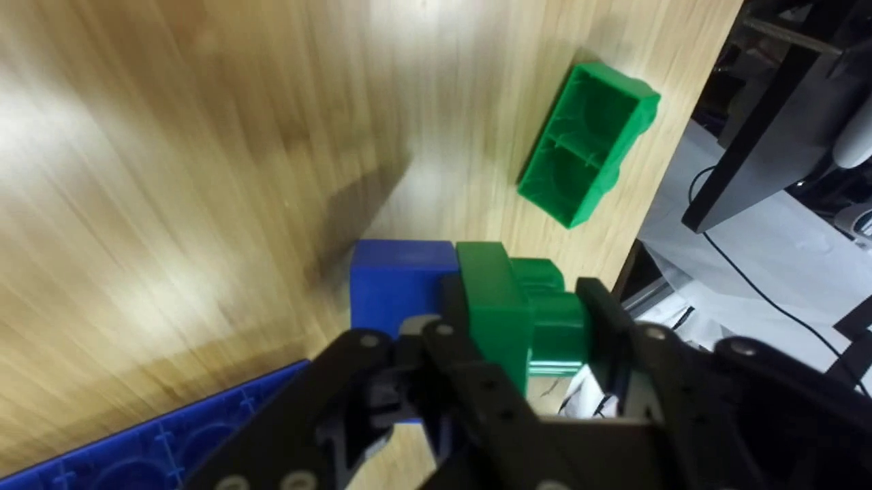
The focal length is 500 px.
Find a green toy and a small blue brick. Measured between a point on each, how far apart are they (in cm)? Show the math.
Green toy: pixel (603, 113), depth ≈ 19.5 cm
Small blue brick: pixel (400, 267), depth ≈ 16.2 cm
Offset across the image ≈ 9.7 cm
Depth offset = 19.5 - 16.2 = 3.3 cm
Total distance = √(offset across the image² + depth offset²) = √(9.7² + 3.3²) = 10.2 cm
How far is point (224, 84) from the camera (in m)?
0.118
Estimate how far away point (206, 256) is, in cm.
14.8
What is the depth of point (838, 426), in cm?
9.6
